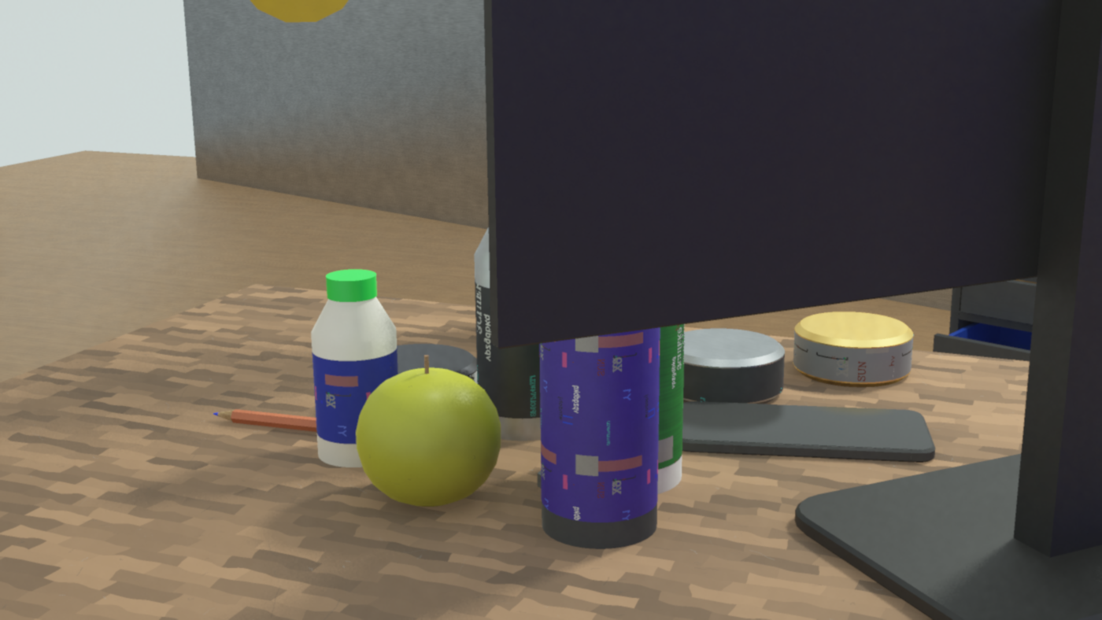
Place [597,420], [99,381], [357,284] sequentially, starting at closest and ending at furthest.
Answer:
[597,420] → [357,284] → [99,381]

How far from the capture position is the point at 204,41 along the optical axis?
559.2 centimetres

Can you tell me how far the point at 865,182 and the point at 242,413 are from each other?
1.523ft

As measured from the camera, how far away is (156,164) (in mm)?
6230

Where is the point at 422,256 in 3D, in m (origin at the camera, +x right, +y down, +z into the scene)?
(-0.418, -0.173, 4.252)

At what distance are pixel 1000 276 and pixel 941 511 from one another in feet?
0.475

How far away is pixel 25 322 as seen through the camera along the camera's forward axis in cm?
351.1

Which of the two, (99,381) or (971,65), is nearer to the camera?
(971,65)

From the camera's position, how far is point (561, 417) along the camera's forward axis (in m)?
0.669

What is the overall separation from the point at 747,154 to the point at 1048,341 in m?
0.193

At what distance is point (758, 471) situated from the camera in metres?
0.780

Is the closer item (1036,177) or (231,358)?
(1036,177)

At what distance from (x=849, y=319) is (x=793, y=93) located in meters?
0.453

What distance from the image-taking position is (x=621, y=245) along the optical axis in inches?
21.04

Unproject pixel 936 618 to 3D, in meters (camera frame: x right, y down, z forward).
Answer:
(0.176, 0.141, 0.599)

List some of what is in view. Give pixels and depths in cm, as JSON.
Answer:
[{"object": "bottle", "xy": [349, 361], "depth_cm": 77.4}]

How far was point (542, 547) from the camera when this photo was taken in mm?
682

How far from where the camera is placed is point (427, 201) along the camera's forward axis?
4856 mm
